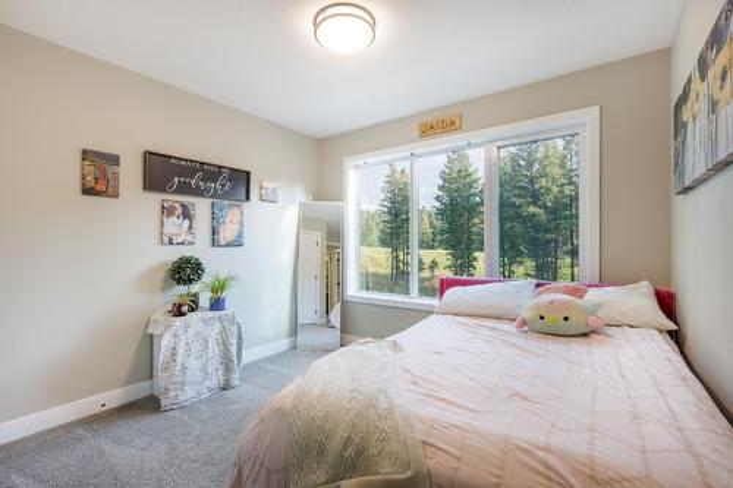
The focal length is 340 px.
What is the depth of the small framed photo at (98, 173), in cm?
247.5
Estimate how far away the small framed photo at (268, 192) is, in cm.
365.1
